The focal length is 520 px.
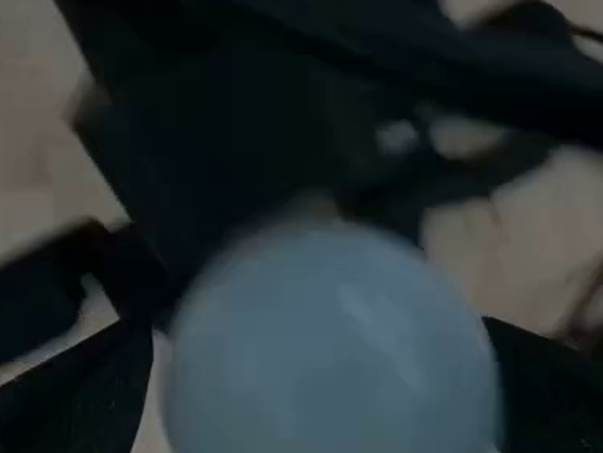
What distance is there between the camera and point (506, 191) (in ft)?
0.791

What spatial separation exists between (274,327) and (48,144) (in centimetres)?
18.6

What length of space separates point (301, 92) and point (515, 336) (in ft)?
0.186

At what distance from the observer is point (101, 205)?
0.736ft

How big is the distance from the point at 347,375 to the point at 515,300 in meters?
0.188

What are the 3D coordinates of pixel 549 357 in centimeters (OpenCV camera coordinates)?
(3.9, 2.1, 8.5)

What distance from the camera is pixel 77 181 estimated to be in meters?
0.223

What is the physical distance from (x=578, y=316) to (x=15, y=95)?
0.272m

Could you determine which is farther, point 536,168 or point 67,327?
point 536,168

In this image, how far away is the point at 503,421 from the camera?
9.4cm

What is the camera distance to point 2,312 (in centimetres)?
13.3

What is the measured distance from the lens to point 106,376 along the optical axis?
0.264 ft

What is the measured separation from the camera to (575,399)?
7.7cm

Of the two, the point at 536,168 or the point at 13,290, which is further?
the point at 536,168

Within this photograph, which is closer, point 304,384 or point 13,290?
point 304,384

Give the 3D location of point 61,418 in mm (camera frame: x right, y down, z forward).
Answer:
(-32, 26, 66)

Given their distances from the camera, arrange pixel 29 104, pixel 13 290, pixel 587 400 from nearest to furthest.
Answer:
pixel 587 400
pixel 13 290
pixel 29 104

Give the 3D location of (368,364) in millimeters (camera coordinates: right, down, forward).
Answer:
(10, 21, 78)

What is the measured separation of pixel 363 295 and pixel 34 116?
0.199 m

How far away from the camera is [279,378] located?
0.078 m

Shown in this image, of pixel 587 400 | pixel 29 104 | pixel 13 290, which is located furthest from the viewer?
pixel 29 104

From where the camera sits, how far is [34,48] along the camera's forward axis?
22.0 cm
